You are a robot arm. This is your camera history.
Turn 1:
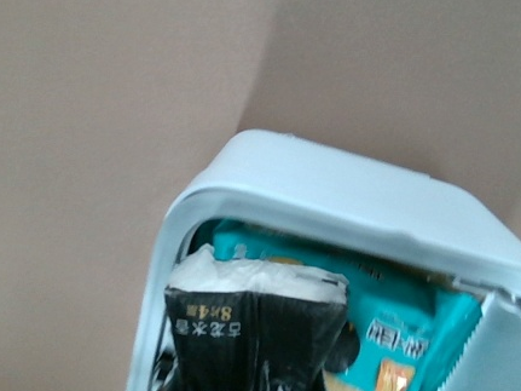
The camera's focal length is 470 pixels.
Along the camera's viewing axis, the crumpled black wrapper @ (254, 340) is 12.8 centimetres out.
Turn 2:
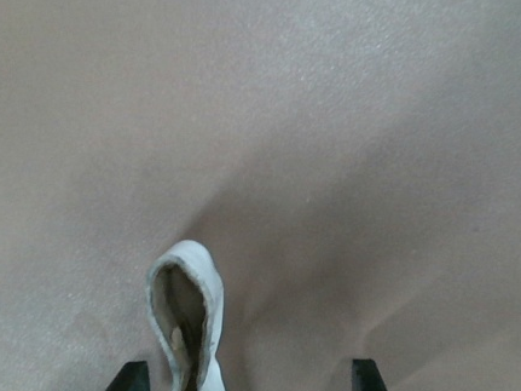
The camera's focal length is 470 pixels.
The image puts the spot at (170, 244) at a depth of 15.5 centimetres.
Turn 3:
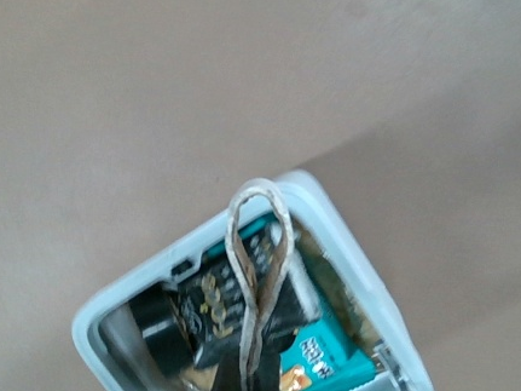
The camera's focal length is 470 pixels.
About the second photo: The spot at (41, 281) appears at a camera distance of 16.2 centimetres.
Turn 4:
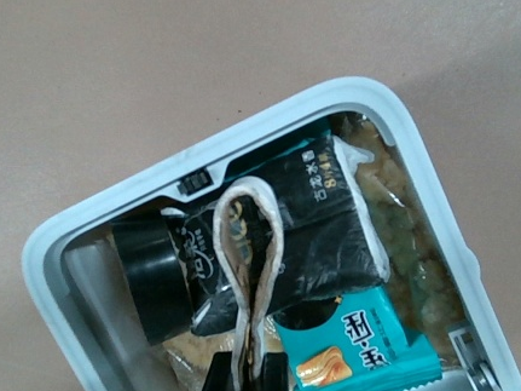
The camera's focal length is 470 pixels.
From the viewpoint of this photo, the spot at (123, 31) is 27.8 centimetres away.
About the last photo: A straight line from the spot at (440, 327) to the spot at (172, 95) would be 19.3 centimetres long.
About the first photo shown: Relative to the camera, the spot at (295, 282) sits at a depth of 13.0 centimetres.
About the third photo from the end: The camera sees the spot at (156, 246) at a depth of 15.6 centimetres.
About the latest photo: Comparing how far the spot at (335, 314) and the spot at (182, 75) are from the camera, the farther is the spot at (182, 75).
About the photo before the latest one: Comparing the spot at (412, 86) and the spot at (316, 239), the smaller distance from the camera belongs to the spot at (316, 239).
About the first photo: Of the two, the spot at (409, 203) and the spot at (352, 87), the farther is the spot at (352, 87).
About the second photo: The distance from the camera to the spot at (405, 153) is 14.3 centimetres.
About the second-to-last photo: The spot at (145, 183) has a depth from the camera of 35.5 centimetres.
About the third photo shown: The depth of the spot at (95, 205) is 36.4 centimetres.
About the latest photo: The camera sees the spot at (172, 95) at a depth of 27.9 centimetres.
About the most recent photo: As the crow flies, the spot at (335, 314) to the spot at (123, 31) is 20.4 centimetres.
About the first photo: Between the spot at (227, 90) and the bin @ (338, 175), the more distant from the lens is the spot at (227, 90).
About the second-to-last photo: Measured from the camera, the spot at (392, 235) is 33.5 centimetres away.
